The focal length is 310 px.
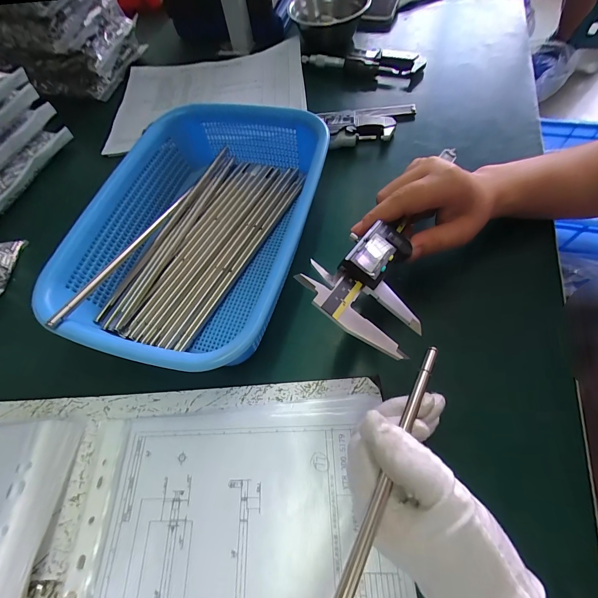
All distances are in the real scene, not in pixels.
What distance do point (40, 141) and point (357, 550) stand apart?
576mm

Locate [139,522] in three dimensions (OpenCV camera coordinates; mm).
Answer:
(-118, 166, 228)

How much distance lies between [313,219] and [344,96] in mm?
184

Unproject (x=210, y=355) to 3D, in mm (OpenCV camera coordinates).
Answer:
(-62, 39, 215)

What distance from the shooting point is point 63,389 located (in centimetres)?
39.2

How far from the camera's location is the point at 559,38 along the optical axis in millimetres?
1265

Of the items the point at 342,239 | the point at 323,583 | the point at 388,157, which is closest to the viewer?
the point at 323,583

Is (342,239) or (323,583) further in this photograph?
(342,239)

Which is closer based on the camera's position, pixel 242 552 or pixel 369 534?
pixel 369 534

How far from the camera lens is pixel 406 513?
15.5cm

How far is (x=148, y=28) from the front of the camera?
0.51 meters

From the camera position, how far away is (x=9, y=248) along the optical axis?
0.37m

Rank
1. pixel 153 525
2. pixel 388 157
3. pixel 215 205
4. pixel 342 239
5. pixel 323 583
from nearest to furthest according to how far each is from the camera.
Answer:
pixel 323 583, pixel 153 525, pixel 215 205, pixel 388 157, pixel 342 239

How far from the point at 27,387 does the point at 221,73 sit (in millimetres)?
494

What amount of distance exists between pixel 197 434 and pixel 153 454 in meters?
0.04

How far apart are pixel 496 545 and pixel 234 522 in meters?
0.16

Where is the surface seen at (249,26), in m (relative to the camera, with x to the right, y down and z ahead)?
(-0.076, -0.421, 0.474)

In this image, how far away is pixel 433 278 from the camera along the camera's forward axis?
0.32 metres

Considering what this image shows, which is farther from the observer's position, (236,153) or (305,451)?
(236,153)

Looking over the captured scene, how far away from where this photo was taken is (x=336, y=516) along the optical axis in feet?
0.71

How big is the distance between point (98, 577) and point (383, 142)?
491 millimetres

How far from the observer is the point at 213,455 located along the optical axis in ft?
0.80

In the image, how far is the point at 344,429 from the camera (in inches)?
9.41
